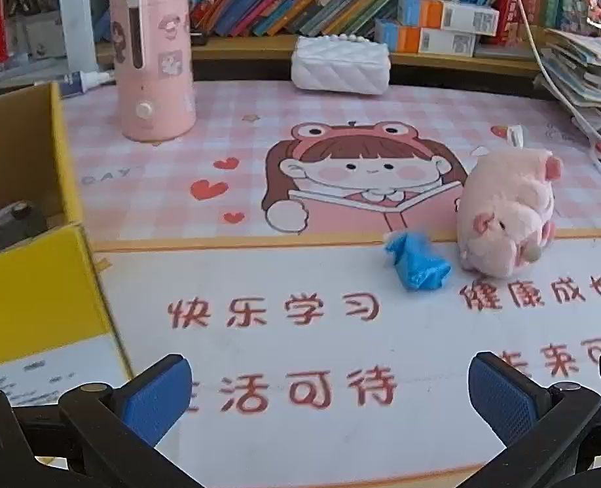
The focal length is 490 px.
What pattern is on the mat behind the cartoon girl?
Pink and white checks
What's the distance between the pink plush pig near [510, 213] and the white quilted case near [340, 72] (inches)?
about 13.4in
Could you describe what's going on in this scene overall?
A desk is covered with a decorated mat showing a cartoon girl reading and red Chinese writing. Several small items sit on it, with a yellow box at the left and a row of books along the back. Two dark gripper fingers with blue pads reach in from the bottom.
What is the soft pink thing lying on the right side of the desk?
A plush toy pig
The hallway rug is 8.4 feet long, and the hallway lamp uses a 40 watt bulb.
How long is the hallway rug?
The hallway rug is 8.4 feet long.
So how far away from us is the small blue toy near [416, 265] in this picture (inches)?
about 12.4in
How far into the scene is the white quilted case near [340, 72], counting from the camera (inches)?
about 22.6in
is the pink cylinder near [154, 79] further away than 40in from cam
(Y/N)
N
